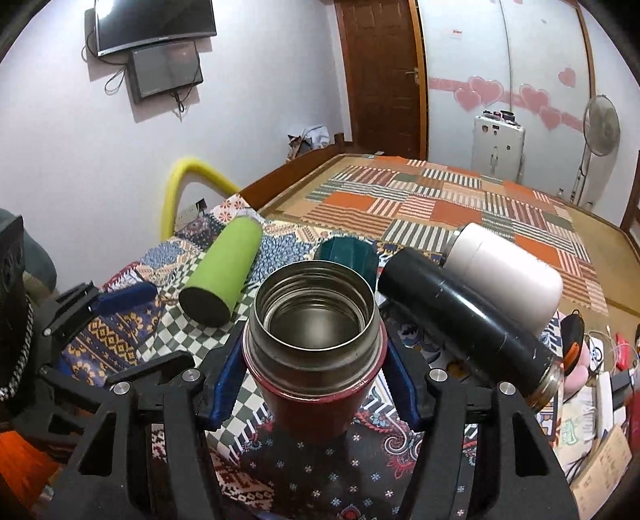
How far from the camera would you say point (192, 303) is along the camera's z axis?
0.254 meters

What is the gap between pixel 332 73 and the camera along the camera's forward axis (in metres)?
2.175

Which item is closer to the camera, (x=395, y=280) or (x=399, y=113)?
(x=395, y=280)

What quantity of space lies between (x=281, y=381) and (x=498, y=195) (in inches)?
45.91

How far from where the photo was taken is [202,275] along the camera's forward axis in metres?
0.255

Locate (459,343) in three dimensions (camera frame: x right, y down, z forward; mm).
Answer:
(120, 70, 182)

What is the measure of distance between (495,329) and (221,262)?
291 mm

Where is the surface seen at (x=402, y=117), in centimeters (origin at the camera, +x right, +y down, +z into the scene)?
(89.0, -152.7, 225.6)

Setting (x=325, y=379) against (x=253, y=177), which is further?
(x=253, y=177)

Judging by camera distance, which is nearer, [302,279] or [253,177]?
[302,279]

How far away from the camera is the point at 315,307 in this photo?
123mm

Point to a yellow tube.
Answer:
[178, 191]

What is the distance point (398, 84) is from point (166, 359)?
2.849 m

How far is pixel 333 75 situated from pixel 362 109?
520mm

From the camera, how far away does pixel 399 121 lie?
2.307 metres

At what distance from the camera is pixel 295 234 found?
0.425 meters

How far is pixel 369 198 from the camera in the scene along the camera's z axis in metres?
0.904

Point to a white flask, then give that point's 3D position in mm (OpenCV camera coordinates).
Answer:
(505,272), at (178, 11, 191)

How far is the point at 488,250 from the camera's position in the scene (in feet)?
0.686

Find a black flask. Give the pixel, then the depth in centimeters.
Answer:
[464, 317], 18.1 centimeters
